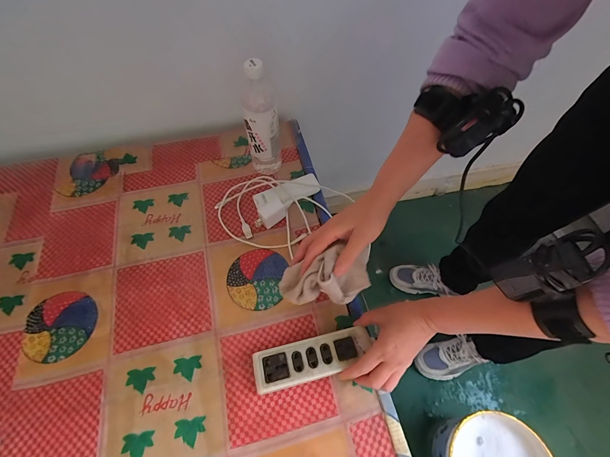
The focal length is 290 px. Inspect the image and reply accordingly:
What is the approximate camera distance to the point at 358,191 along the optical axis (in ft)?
3.43

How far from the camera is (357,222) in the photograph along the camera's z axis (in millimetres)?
368

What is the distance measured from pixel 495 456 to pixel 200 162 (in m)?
0.93

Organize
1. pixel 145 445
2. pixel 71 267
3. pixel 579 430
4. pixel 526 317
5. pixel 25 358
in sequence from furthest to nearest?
pixel 579 430 → pixel 71 267 → pixel 25 358 → pixel 145 445 → pixel 526 317

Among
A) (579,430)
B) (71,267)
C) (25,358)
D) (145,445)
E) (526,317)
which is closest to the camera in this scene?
(526,317)

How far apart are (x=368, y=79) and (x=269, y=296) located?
25.01 inches

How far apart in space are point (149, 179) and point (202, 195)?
0.12m

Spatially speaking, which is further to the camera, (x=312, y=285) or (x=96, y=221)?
(x=96, y=221)

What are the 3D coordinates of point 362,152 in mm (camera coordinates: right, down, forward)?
(187, -250, 953)

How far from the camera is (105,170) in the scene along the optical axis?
62.5 cm

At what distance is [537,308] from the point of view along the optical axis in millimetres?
291

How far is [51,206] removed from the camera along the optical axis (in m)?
0.57

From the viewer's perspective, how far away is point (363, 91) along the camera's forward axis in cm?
79.9

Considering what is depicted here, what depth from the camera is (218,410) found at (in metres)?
0.41

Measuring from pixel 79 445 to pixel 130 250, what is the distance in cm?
28.8

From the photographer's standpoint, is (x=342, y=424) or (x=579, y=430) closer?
(x=342, y=424)

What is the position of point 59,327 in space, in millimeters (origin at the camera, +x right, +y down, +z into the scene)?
(-391, 158, 464)

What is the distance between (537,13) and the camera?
278mm

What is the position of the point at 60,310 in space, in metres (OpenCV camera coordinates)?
(-0.399, 0.134, 0.476)

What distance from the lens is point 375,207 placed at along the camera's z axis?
14.58 inches

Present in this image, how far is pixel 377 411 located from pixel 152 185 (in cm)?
58.2

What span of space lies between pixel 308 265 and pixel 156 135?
533 mm
